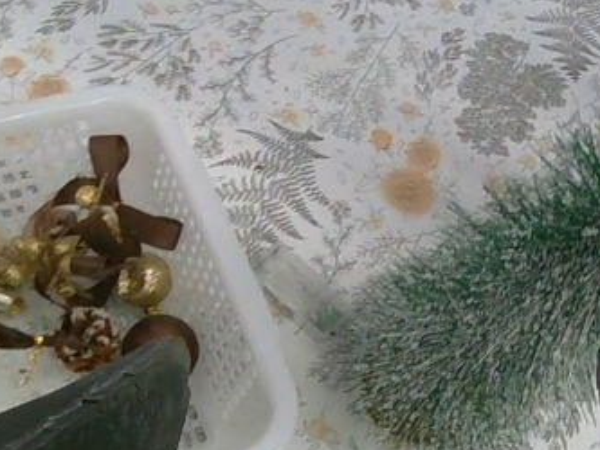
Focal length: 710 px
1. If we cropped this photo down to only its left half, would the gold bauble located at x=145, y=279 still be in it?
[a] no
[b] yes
b
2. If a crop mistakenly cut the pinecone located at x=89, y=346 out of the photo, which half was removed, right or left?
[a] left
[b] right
a
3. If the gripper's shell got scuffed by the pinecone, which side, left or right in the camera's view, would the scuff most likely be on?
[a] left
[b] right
a
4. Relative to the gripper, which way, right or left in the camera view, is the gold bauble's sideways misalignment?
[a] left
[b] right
a
